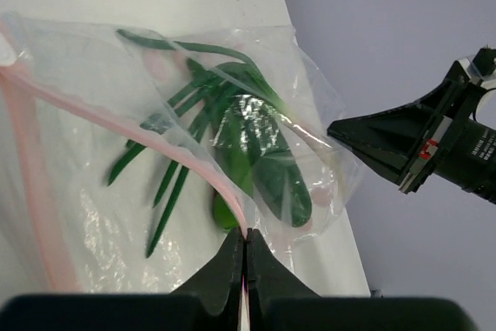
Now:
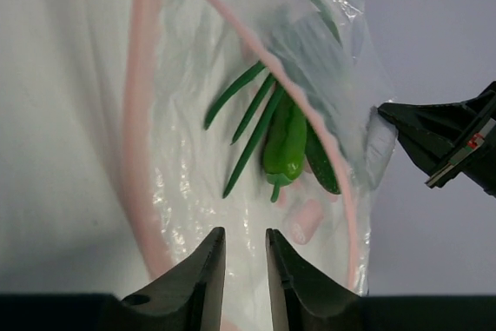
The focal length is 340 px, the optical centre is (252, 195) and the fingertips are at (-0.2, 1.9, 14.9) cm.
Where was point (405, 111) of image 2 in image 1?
[355, 126]
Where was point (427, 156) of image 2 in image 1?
[388, 169]
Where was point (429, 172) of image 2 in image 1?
[396, 182]
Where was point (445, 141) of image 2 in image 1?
[398, 154]
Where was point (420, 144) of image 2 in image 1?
[378, 159]
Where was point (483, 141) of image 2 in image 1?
[436, 148]
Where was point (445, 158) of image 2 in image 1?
[404, 169]
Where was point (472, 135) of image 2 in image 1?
[425, 142]
